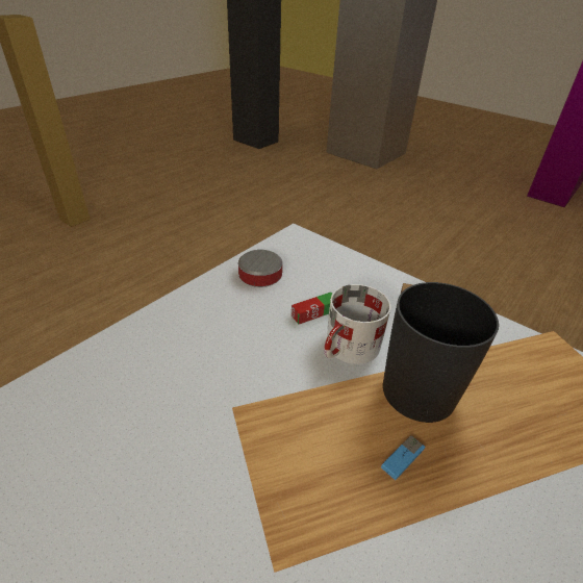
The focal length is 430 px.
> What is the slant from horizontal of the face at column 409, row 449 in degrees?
Around 0°
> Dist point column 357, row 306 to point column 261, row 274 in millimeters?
Around 191 millimetres
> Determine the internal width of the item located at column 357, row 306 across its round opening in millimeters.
Around 86 millimetres
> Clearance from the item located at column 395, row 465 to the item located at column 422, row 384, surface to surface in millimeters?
Around 31 millimetres
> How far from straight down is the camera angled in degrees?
Around 52°
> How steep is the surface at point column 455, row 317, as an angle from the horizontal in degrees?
Around 87°
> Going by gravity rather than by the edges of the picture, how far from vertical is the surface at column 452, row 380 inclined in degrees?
Around 3°
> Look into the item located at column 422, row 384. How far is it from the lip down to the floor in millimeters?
Around 151 millimetres
